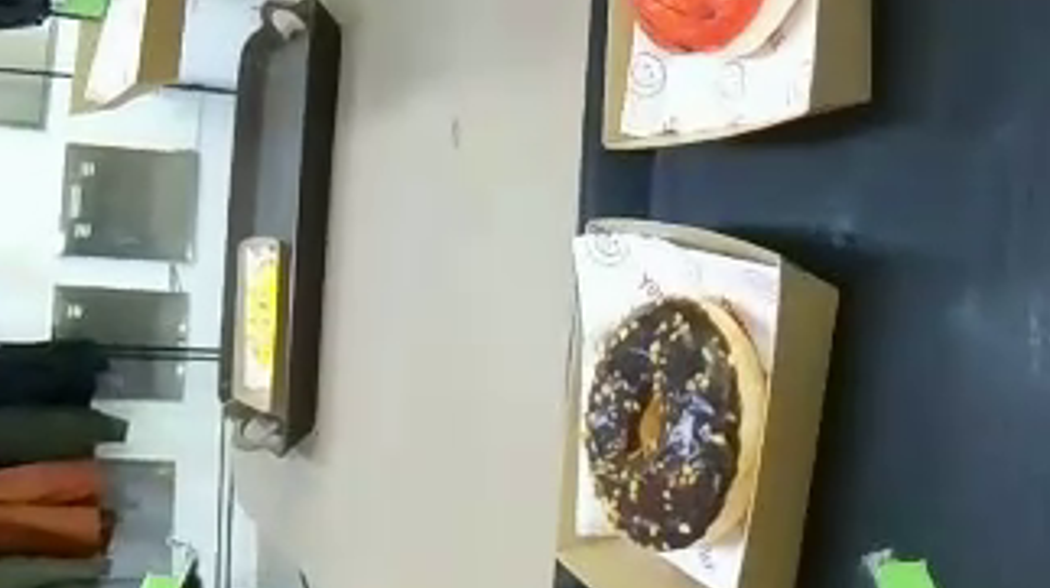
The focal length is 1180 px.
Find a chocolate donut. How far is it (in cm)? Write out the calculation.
Pixel: (674, 410)
Endpoints: (674, 300), (674, 547)
Span in pixels = 547 - 300 = 247 px
Physical span ~ 8.9 cm
Distance from the camera = focal length * physical span / span in pixels = 1180 * 8.9 / 247 = 42.5 cm
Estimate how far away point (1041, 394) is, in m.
0.305
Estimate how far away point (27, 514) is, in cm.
382.7
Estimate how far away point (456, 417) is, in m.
0.689
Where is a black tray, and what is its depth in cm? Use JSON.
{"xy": [983, 209], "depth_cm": 33.0}
